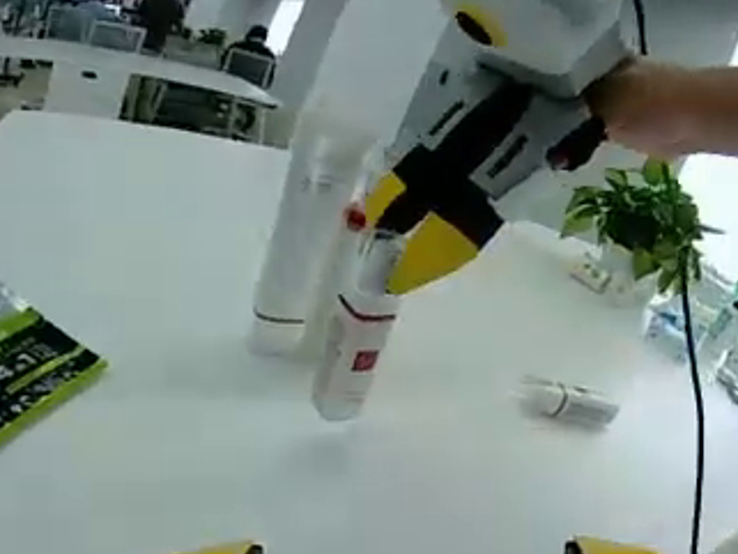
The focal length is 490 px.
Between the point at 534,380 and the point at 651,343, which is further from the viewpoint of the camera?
the point at 651,343

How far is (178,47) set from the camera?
133.02 inches

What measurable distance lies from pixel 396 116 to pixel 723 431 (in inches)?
108.12

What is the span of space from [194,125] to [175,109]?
0.19 m

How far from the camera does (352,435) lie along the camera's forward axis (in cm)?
32.9

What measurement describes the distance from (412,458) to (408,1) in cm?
290.9

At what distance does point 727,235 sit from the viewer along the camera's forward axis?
1976mm

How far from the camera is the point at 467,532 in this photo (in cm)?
27.5

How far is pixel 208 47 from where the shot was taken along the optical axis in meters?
3.55

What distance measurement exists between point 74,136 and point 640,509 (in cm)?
97.6

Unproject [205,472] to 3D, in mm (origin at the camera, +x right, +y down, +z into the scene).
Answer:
(-96, 109, 252)

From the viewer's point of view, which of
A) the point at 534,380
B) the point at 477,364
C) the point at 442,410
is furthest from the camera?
the point at 477,364

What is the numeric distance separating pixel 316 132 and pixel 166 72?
2.44m

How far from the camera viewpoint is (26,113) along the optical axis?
77.3 cm

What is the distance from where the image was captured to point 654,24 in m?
2.31

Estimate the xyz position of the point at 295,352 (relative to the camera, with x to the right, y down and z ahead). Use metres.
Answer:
(-0.062, 0.062, 0.399)

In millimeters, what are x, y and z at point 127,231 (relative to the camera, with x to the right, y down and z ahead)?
(-266, -55, 488)

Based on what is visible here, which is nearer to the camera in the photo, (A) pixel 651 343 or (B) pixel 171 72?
(A) pixel 651 343

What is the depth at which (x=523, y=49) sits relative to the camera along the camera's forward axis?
0.19 meters

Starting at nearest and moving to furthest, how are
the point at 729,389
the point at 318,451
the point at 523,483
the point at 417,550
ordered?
1. the point at 417,550
2. the point at 318,451
3. the point at 523,483
4. the point at 729,389

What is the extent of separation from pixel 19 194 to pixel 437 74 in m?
3.57

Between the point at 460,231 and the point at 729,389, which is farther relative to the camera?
the point at 729,389

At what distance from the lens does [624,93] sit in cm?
20.3
